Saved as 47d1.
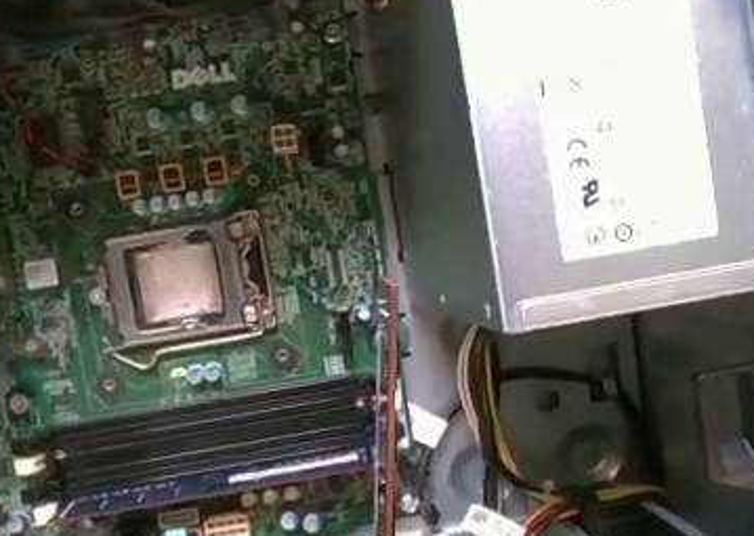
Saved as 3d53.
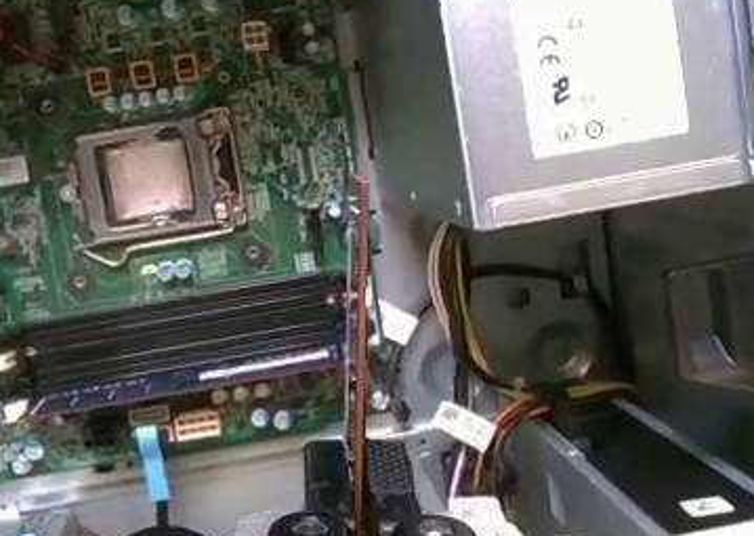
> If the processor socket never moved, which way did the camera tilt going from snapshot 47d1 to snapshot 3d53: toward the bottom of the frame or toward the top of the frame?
Toward the bottom of the frame.
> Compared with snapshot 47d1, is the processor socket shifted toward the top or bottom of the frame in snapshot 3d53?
Top.
